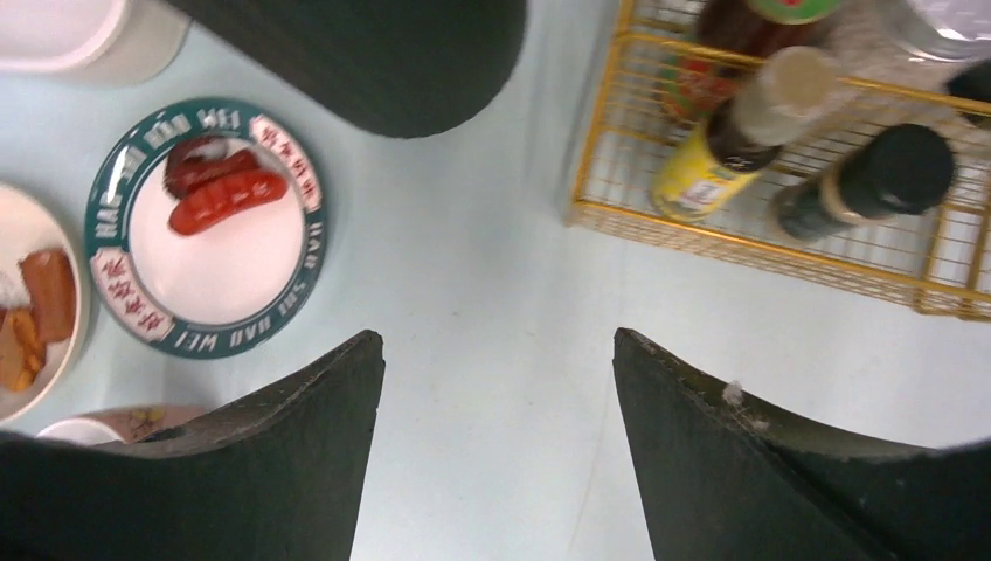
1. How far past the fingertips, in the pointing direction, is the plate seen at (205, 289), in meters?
For the fingertips to be even with the plate seen at (205, 289), the arm must advance 0.166 meters.
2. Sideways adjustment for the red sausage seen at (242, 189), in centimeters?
The horizontal offset in the image from the tool tip to the red sausage seen at (242, 189) is 19.0 centimeters left.
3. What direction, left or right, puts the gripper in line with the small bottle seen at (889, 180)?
To reach the small bottle seen at (889, 180), the hand has to go right.
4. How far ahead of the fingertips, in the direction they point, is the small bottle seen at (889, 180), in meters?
The gripper's remaining advance to be level with the small bottle seen at (889, 180) is 0.093 meters.
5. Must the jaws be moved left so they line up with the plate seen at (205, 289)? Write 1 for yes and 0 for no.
1
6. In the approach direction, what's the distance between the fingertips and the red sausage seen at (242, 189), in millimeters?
The gripper's remaining advance to be level with the red sausage seen at (242, 189) is 206 millimeters.
